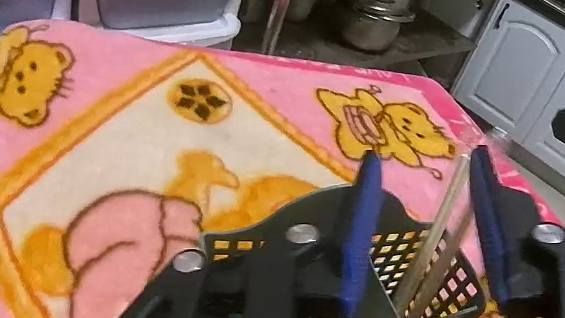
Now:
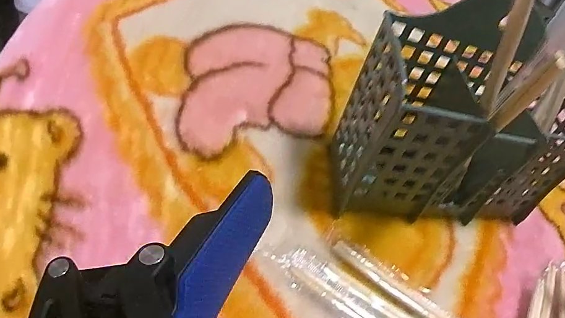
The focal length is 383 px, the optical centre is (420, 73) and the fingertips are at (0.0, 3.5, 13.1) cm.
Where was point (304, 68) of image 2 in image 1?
[175, 237]
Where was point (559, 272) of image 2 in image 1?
out of view
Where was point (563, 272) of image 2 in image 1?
out of view
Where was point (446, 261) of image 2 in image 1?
out of view
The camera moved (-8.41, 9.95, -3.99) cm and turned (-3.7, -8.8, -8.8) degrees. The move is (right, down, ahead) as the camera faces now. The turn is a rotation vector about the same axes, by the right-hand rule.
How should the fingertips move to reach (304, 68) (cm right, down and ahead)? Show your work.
Match in image 1: (175, 237)
Lens distortion: too large to triangulate
Estimated depth ≈ 34.3 cm
Right of the camera ≈ -10.7 cm
Down from the camera ≈ -0.4 cm
Offset = (right, down, depth) − fingertips = (-10.7, -0.4, 34.3) − (0.0, 3.5, 13.1) = (-10.7, -3.9, 21.2) cm
If I closed now, would that point be between the fingertips? no
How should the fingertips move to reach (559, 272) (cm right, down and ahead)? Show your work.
Match in image 1: out of view, so can't triangulate
Estimated depth ≈ 28.2 cm
Right of the camera ≈ 12.0 cm
Down from the camera ≈ 17.2 cm
Offset = (right, down, depth) − fingertips = (12.0, 17.2, 28.2) − (0.0, 3.5, 13.1) = (12.0, 13.7, 15.1) cm
If I closed now, would that point be between the fingertips? no
